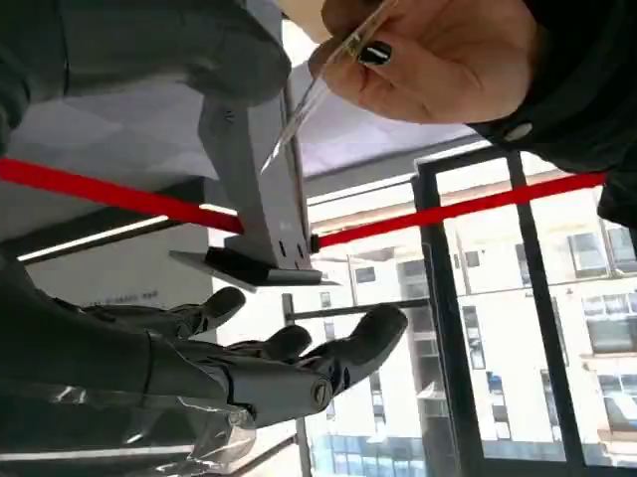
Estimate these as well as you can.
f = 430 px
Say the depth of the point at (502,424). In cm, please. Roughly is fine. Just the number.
296

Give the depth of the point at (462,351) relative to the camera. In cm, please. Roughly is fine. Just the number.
313

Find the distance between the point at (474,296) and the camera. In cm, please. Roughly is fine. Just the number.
317

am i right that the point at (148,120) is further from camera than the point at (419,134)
Nope

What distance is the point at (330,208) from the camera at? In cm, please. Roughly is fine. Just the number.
382

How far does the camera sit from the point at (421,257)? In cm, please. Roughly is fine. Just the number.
339

